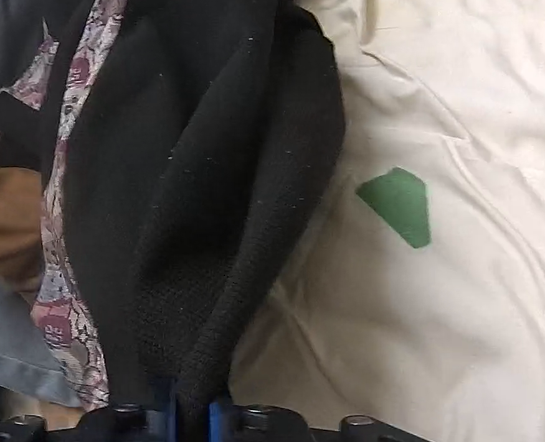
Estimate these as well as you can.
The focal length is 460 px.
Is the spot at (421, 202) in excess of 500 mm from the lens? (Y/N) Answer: N
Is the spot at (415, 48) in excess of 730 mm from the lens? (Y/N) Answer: N
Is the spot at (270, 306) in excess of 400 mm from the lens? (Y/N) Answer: N
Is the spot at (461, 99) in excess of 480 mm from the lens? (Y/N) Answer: N
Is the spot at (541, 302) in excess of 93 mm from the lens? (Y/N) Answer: Y
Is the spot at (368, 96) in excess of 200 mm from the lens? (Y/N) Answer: Y
